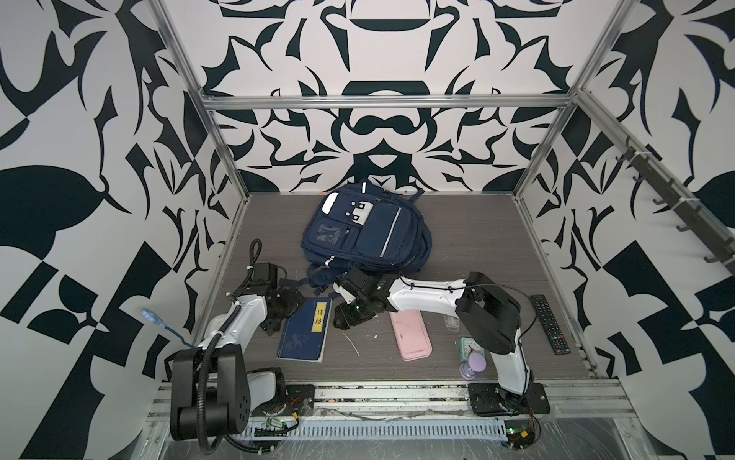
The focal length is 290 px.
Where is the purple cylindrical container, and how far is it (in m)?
(476, 363), 0.731 m
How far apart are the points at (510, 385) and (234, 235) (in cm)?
104.1
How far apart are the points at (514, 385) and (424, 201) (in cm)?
77.0
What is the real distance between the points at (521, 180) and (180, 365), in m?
1.289
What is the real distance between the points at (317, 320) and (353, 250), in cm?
25.7
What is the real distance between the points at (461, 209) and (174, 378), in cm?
111.2
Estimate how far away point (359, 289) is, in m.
0.709
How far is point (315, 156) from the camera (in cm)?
114.3
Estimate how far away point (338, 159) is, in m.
1.153
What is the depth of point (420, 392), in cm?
77.1
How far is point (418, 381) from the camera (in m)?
0.794
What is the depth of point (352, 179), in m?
1.230
